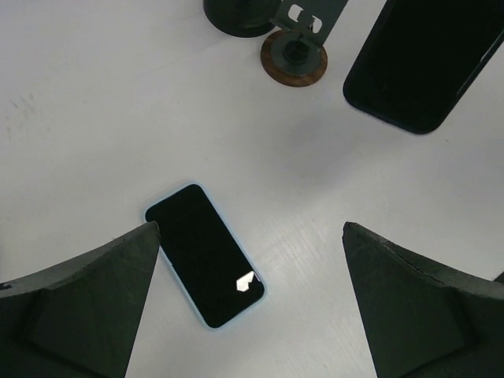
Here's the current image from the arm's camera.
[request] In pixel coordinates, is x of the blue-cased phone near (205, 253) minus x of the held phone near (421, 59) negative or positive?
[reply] Negative.
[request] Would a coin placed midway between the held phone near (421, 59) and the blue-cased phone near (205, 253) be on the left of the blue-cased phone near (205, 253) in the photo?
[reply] No.
